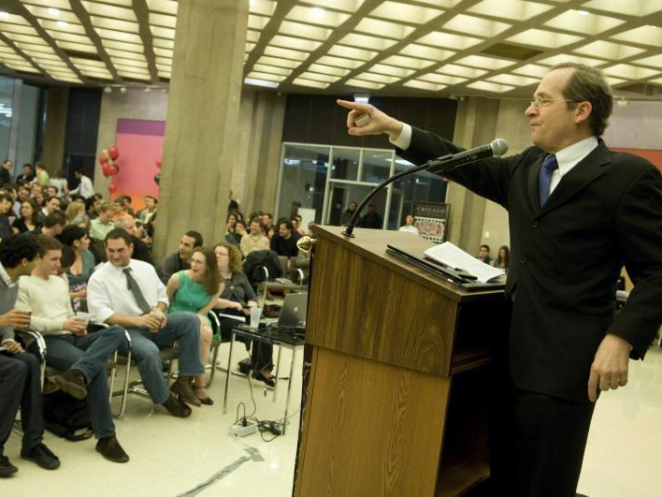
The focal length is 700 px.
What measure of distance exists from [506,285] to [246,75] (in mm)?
16775

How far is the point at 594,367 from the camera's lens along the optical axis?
1.69 m

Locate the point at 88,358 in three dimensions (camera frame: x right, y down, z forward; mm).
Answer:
(-1516, 689, 4347)

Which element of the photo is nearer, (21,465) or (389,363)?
(389,363)

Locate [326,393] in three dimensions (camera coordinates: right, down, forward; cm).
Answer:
(-1, 44, 213)

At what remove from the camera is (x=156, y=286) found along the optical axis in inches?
219

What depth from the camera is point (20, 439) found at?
4.36 metres

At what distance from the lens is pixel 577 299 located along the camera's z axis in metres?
1.77

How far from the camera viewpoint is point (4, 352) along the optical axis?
401cm

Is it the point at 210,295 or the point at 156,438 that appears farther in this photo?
the point at 210,295

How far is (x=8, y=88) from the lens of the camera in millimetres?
24579

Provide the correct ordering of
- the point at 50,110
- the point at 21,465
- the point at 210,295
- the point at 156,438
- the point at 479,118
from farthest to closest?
the point at 50,110 → the point at 479,118 → the point at 210,295 → the point at 156,438 → the point at 21,465

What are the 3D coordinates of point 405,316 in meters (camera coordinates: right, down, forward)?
(0.21, 0.19, 1.94)

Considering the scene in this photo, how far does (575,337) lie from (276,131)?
1914cm

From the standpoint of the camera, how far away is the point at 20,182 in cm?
1832

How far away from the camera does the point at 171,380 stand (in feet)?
19.9

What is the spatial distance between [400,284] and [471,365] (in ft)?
1.06

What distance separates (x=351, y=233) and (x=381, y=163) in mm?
17554

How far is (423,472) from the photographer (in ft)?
6.43

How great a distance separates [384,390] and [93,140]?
952 inches

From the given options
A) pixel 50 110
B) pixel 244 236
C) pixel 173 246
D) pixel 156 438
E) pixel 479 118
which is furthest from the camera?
pixel 50 110

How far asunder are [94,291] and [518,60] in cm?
1005

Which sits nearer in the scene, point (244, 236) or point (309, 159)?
point (244, 236)
